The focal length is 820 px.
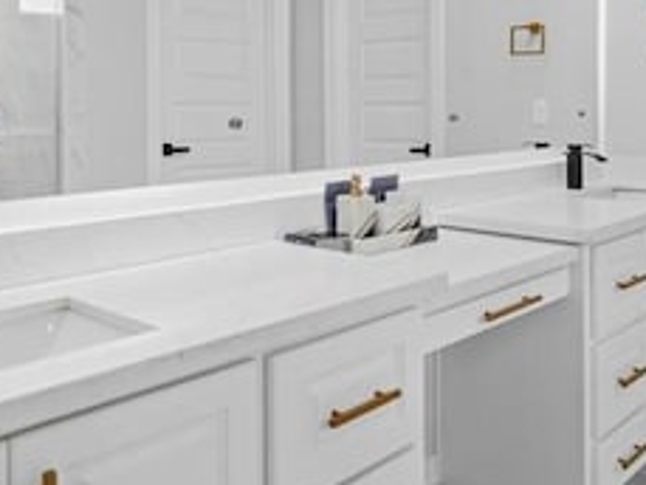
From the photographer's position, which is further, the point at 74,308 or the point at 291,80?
the point at 291,80

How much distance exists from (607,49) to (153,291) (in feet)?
7.21

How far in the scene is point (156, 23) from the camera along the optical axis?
182 cm

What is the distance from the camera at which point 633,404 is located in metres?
2.30

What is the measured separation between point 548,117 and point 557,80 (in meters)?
0.14

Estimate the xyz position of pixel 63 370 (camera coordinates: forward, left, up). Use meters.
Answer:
(1.13, 0.31, -0.15)

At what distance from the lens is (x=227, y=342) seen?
4.11ft

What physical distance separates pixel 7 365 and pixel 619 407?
1537 millimetres

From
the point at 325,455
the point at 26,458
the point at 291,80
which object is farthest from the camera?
the point at 291,80

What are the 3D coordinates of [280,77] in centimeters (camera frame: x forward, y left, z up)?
(206, 10, 42)

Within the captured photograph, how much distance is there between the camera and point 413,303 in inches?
60.5

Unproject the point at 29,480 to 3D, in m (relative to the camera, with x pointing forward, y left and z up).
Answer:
(1.10, 0.33, -0.27)

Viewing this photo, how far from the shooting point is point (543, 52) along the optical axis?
9.09 feet

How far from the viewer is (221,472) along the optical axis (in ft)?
4.22

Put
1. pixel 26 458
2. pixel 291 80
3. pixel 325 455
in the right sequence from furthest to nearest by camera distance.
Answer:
pixel 291 80 → pixel 325 455 → pixel 26 458

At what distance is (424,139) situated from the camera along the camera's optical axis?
2452mm

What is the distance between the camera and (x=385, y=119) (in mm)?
2336

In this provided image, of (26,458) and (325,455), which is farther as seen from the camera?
(325,455)

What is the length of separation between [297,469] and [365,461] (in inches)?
6.0

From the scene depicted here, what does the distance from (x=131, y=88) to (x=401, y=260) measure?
68cm

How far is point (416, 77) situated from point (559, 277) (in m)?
0.75

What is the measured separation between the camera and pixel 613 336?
7.22 ft
